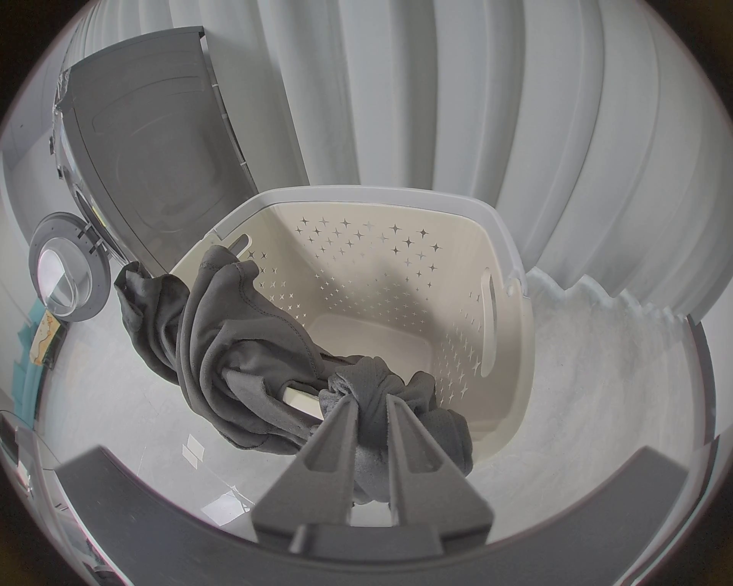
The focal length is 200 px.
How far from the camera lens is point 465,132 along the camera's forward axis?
0.315m

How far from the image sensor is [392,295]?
40.0 centimetres

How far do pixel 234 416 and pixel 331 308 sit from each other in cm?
39.6

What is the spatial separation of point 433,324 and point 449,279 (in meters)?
0.129

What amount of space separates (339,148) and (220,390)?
569 mm

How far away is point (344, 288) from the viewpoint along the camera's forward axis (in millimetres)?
444

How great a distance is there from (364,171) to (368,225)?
30.4 cm

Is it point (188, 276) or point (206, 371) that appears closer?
point (206, 371)

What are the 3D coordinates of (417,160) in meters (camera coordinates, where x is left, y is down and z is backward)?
(-0.118, -0.310, -0.402)

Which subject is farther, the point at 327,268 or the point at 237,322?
the point at 327,268

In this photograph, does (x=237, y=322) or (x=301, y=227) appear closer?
(x=237, y=322)

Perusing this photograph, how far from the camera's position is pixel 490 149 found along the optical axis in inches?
12.42

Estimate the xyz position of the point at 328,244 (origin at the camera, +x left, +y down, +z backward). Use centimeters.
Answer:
(7.1, -9.1, -36.0)

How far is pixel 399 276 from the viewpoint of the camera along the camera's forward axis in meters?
0.355

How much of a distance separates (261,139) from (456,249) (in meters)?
0.611

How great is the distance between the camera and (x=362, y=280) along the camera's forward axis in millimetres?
402

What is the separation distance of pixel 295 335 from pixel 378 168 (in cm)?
47.3

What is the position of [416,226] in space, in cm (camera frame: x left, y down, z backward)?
(-7.1, -9.6, -27.1)

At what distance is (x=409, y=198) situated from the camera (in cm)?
25.1

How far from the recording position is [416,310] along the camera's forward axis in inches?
15.86

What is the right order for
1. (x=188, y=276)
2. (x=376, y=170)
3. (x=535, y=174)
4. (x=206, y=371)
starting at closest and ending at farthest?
(x=206, y=371), (x=188, y=276), (x=535, y=174), (x=376, y=170)

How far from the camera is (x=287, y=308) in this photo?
1.402 ft

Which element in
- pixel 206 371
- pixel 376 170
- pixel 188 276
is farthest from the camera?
pixel 376 170
